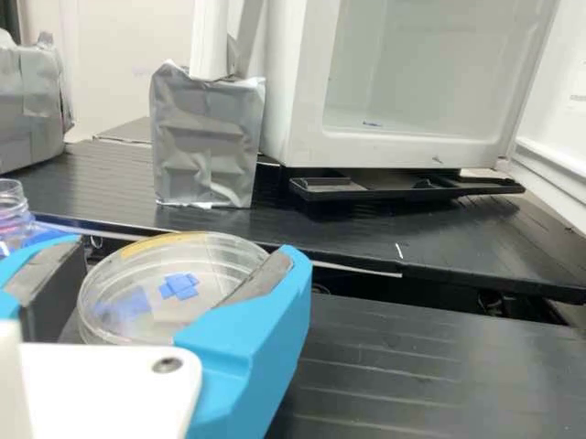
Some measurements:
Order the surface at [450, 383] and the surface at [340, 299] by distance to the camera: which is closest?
surface at [450, 383]
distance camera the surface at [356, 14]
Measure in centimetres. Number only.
64.4
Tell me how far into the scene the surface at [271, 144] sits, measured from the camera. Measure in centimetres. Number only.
39.0
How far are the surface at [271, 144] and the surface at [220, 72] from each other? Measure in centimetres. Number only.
7.9
